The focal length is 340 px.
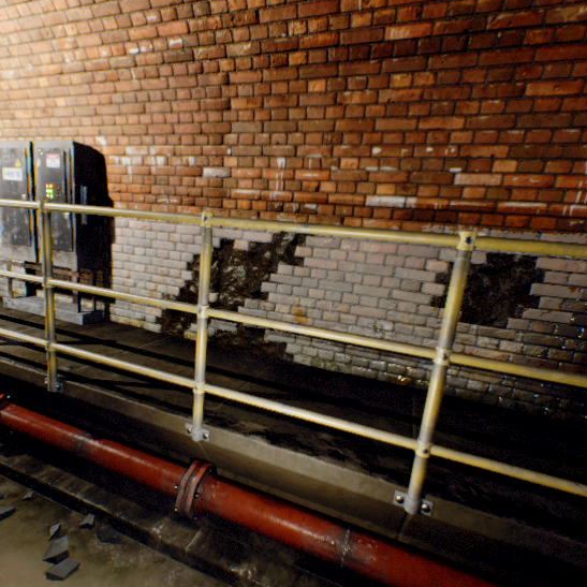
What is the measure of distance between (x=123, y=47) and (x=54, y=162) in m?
1.34

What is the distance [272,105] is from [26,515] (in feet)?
12.2

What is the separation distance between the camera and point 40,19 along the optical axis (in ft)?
10.6

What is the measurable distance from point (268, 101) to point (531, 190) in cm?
212

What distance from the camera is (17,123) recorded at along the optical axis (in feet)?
12.9

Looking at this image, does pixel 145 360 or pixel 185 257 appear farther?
pixel 185 257

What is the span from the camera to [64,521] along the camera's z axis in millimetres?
2318

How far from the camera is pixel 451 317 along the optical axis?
4.96 feet

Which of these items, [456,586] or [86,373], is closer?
[456,586]

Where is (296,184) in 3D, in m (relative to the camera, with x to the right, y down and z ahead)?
(0.02, -0.95, 3.07)

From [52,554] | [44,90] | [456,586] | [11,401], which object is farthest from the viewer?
[44,90]

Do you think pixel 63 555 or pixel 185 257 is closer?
pixel 63 555

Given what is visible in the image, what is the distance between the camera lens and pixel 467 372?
285 centimetres

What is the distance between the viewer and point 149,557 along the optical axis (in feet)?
7.01

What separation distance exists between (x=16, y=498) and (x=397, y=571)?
2779 millimetres

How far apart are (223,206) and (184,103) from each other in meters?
0.98

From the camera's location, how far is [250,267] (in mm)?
3331

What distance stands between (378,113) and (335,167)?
49 cm

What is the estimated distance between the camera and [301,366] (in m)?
3.20

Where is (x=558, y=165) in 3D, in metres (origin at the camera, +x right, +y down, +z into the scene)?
(1.79, -0.86, 2.49)

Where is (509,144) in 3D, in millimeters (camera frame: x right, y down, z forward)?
(1493, -1029, 2544)

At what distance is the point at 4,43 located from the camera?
138 inches

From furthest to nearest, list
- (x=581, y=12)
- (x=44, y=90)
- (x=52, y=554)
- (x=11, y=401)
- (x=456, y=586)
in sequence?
(x=44, y=90)
(x=11, y=401)
(x=581, y=12)
(x=52, y=554)
(x=456, y=586)
